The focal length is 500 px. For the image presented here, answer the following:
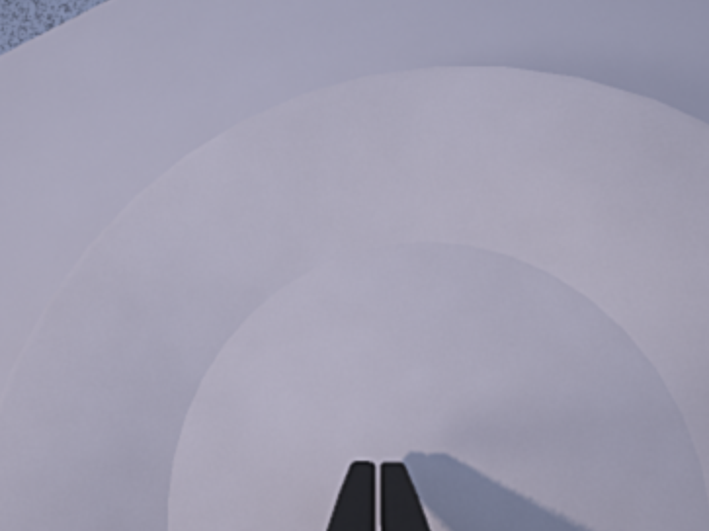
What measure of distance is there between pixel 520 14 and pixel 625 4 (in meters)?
0.036

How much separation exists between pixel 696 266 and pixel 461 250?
6.3cm

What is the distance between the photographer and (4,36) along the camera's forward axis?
166.2 cm

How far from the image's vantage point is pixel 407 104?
0.166 meters

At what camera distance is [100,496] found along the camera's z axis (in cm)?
14.9

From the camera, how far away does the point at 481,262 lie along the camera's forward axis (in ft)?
0.506

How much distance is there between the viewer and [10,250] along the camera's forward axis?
20.7cm

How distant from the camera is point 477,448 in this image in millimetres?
135

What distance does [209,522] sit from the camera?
0.145 meters

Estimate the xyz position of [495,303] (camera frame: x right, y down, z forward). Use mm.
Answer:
(43, 12, 149)

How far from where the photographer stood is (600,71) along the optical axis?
0.174 meters

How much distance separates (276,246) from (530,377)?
9.0cm

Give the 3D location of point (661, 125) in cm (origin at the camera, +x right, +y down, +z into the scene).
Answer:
(8.7, -3.8, 14.1)
